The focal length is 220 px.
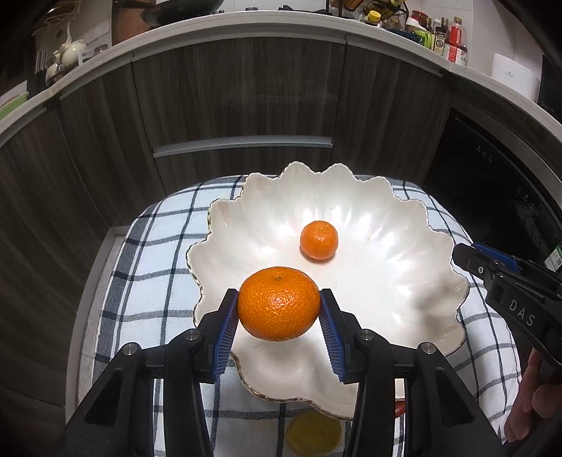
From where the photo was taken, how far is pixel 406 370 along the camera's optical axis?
2.27 inches

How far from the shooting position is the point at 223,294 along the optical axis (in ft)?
0.623

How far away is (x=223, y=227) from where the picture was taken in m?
0.221

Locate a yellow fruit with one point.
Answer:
(314, 434)

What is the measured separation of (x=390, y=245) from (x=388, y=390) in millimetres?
246

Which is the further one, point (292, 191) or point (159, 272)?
point (292, 191)

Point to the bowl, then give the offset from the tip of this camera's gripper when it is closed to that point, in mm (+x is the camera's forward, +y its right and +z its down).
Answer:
[414, 281], offset (90, 166, 16)

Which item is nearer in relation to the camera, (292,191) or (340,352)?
(340,352)

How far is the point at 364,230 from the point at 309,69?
1.549ft

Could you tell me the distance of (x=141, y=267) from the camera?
23.8 centimetres

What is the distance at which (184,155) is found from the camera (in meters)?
0.610

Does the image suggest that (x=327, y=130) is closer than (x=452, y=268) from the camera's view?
No

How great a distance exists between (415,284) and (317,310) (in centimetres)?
18.5

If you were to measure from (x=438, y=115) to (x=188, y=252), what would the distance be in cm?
84.5

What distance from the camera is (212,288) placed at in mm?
180

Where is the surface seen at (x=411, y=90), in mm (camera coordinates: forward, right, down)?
(457, 418, -468)

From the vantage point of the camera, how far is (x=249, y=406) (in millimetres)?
153

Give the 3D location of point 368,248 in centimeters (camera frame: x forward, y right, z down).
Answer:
(26.6, 11.9, 1.2)

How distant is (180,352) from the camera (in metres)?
0.064
